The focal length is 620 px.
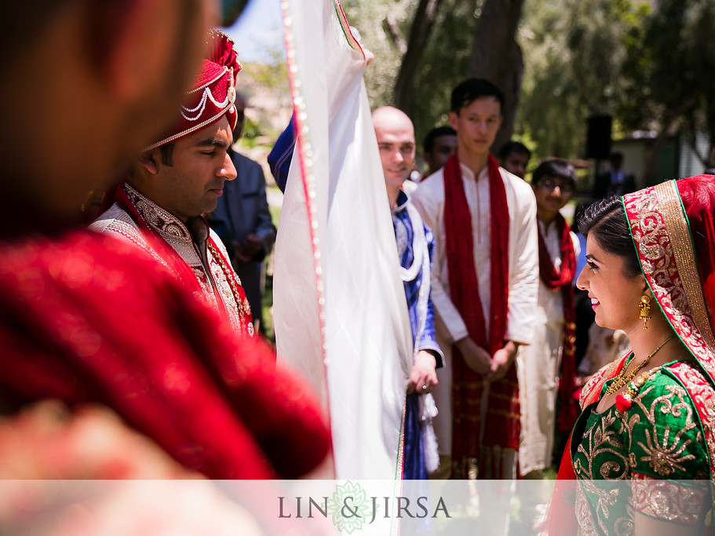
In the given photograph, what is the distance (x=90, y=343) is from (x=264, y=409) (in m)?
0.19

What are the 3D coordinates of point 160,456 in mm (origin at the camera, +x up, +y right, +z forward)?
(-160, -167, 529)

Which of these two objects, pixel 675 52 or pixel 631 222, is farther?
pixel 675 52

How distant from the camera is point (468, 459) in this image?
340cm

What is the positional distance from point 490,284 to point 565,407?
3.85ft

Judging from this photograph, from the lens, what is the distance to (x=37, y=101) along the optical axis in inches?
19.0

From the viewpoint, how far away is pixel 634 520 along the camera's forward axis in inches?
60.6

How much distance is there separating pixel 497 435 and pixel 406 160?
160cm

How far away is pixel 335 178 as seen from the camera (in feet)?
4.83

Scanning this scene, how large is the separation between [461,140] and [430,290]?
98cm

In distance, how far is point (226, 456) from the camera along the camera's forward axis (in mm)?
568

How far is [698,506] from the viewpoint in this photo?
1.47 metres

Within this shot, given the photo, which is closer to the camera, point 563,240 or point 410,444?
point 410,444

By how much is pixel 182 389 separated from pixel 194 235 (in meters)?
1.35

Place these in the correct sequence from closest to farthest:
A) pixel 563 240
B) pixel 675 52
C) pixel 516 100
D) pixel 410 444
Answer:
1. pixel 410 444
2. pixel 563 240
3. pixel 516 100
4. pixel 675 52

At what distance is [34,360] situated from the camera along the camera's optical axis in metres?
0.49

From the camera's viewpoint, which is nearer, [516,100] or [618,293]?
[618,293]

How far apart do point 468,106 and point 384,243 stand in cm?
220

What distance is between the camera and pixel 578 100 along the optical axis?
74.1ft

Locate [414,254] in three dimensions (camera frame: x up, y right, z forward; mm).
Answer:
(62, 266, 2876)

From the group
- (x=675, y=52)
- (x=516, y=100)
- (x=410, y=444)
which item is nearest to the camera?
(x=410, y=444)

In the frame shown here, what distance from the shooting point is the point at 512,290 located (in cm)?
352

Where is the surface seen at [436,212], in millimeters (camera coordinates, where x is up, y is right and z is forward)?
(312, 444, 3472)
